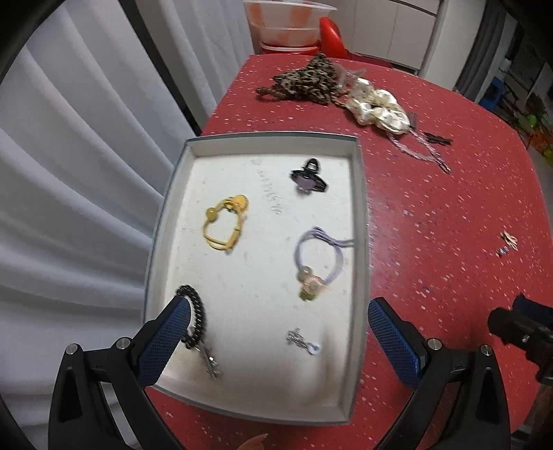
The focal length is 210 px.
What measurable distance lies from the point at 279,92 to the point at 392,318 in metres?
0.32

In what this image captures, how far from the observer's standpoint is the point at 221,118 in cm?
28.4

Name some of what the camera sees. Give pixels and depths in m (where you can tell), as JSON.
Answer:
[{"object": "black coil tie", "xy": [199, 318]}, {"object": "tray floor", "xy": [256, 284], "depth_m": 0.203}]

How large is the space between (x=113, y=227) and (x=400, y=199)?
0.43 meters

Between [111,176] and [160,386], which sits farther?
[111,176]

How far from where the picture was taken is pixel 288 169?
9.37 inches

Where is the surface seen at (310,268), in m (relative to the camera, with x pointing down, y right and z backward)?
(0.029, 0.030, -0.195)

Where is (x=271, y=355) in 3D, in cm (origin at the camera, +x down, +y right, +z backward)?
(11.3, -0.6, -18.1)

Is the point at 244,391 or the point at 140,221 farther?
the point at 140,221

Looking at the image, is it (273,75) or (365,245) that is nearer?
(365,245)

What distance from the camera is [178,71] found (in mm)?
389

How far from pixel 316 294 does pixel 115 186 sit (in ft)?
1.19

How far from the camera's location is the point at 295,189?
0.751 feet

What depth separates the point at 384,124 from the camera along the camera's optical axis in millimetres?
230

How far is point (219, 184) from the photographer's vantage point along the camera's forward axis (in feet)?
0.79

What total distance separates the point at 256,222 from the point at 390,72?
0.43 m

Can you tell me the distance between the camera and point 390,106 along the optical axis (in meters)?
0.23

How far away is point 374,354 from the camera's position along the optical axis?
17.3 centimetres
